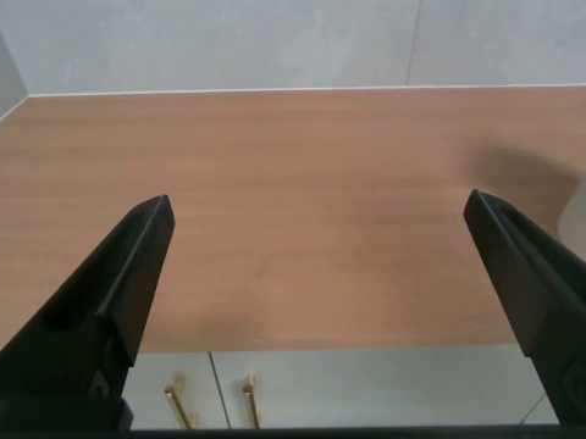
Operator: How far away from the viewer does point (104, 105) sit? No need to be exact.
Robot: 73 centimeters
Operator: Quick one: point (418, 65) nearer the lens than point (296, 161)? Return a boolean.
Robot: false
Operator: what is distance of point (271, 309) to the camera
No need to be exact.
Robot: 37 centimeters
